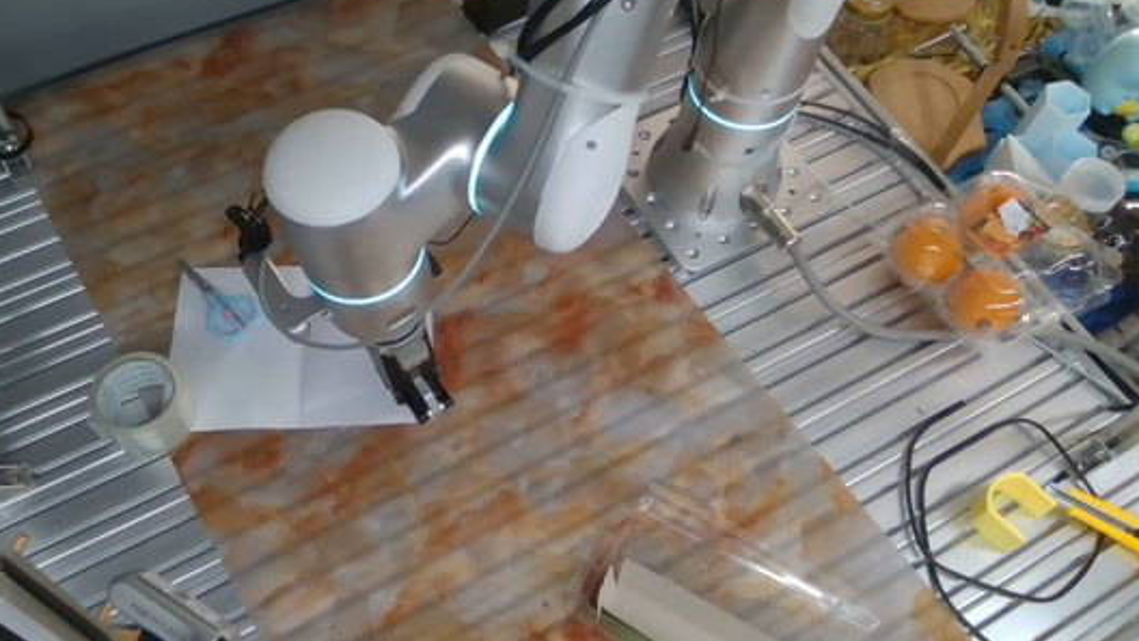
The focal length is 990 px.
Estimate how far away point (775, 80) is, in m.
1.020
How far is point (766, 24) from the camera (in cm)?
96.1
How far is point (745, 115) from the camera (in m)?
1.066
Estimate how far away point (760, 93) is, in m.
1.036
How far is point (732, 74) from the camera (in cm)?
102.7
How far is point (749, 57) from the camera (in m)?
0.999
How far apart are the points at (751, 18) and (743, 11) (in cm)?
1.1
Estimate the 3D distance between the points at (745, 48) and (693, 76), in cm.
10.3
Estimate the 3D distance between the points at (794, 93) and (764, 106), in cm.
3.6
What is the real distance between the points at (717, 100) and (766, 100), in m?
0.052
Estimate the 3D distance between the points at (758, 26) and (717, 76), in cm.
8.4
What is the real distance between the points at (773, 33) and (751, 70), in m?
0.052
